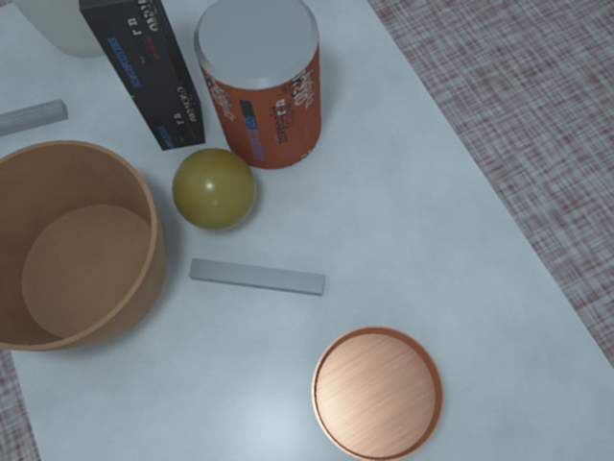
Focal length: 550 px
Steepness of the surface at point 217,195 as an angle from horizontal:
36°
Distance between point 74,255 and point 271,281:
5.6 in
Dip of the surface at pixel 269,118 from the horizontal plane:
90°
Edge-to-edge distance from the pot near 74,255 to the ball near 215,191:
0.5 in
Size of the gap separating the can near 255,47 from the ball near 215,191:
0.3 in
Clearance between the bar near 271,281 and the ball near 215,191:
0.8 in
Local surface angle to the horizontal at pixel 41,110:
1°
